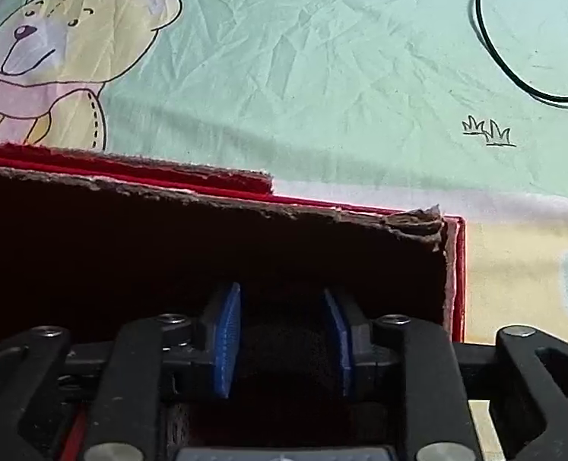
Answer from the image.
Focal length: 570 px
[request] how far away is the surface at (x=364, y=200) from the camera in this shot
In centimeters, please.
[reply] Approx. 29.3 centimeters.
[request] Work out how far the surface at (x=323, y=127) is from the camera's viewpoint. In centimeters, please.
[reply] Approx. 32.1 centimeters.
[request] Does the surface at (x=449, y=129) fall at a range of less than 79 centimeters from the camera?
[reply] Yes.
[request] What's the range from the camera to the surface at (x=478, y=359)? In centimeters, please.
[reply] Approx. 9.0 centimeters.
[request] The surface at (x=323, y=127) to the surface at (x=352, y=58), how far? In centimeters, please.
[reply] Approx. 6.2 centimeters.
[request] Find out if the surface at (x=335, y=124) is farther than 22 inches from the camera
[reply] No.
